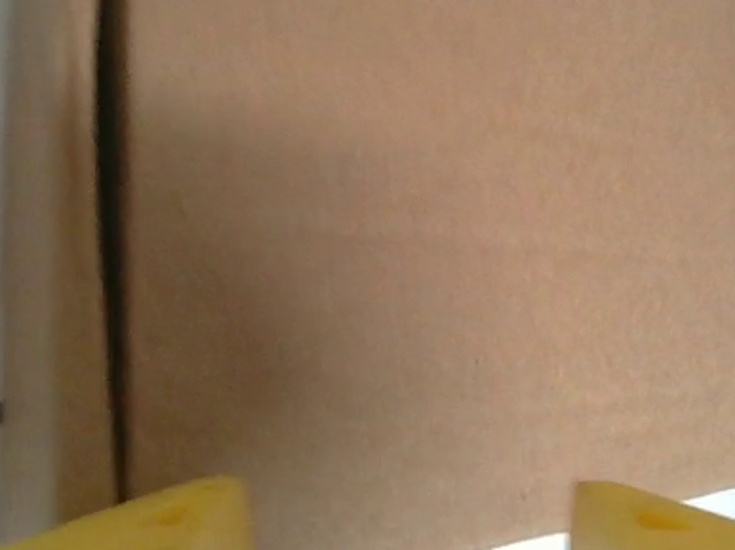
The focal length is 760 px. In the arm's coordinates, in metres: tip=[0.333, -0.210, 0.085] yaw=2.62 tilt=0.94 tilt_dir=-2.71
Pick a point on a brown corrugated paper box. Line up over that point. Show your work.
Brown corrugated paper box: at (473, 200)
Spot straight below the gripper: (309, 504)
Error right in the picture ≈ 0.033 m
Error up in the picture ≈ 0.053 m
Picture right, in the arm's axes = (cos(yaw), sin(yaw)) = (cos(2.62), sin(2.62)) = (-0.867, 0.498)
Picture up, in the arm's axes = (-sin(yaw), cos(yaw)) = (-0.498, -0.867)
Move = error right · picture right + error up · picture up = 0.033 · (-0.867, 0.498) + 0.053 · (-0.498, -0.867) = (-0.055, -0.030) m
New position = tip + move = (0.333, -0.210) + (-0.055, -0.030) = (0.278, -0.240) m
Length of the move = √((-0.055)² + (-0.030)²) = 0.063 m
Already lined up (within 0.02 m)? 0.063 ≥ 0.02, so no
